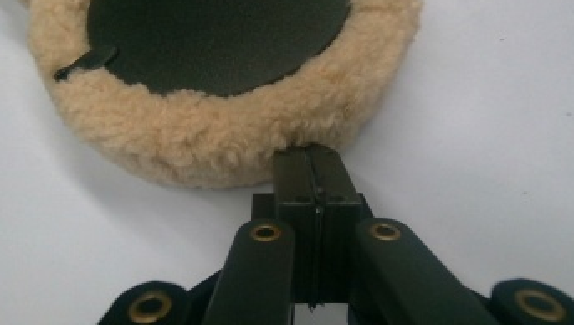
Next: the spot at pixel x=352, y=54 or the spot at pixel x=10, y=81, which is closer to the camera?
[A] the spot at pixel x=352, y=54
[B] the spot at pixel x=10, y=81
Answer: A
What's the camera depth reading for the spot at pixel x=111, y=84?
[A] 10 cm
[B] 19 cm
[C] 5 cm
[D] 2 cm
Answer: A
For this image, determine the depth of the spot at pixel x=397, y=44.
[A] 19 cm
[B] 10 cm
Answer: B
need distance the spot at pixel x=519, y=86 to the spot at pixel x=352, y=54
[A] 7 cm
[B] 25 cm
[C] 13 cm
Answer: A
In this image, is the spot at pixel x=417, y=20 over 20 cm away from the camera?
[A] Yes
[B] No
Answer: B
